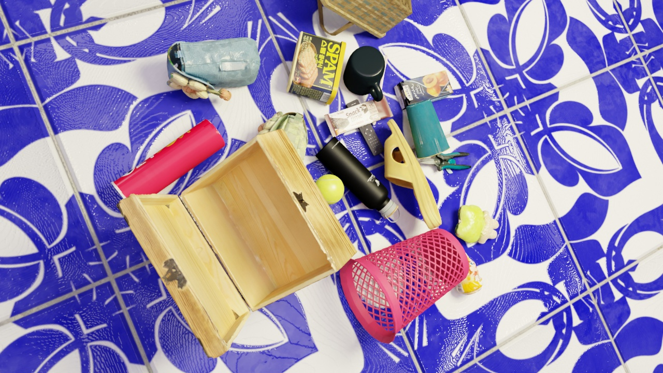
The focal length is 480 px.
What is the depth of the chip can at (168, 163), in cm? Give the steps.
Edge pixels: (122, 197), (218, 131)
Physical size across the line of sight ≈ 23.4 cm
Size in the image = √((218 - 122)² + (197 - 131)²) = 116 px
Depth = focal length · physical size / size in the image = 480 · 23.4 / 116 = 96.8 cm
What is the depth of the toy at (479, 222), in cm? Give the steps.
Edge pixels: (456, 225), (498, 224)
Physical size across the line of sight ≈ 9.9 cm
Size in the image = √((498 - 456)² + (225 - 224)²) = 42 px
Depth = focal length · physical size / size in the image = 480 · 9.9 / 42 = 113.1 cm
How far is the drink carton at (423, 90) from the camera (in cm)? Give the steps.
Edge pixels: (396, 97), (449, 82)
Physical size across the line of sight ≈ 13.2 cm
Size in the image = √((449 - 396)² + (97 - 82)²) = 55 px
Depth = focal length · physical size / size in the image = 480 · 13.2 / 55 = 115.2 cm
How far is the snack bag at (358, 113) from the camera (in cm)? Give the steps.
Edge pixels: (328, 126), (388, 104)
Physical size across the line of sight ≈ 14.6 cm
Size in the image = √((388 - 328)² + (126 - 104)²) = 64 px
Depth = focal length · physical size / size in the image = 480 · 14.6 / 64 = 109.5 cm
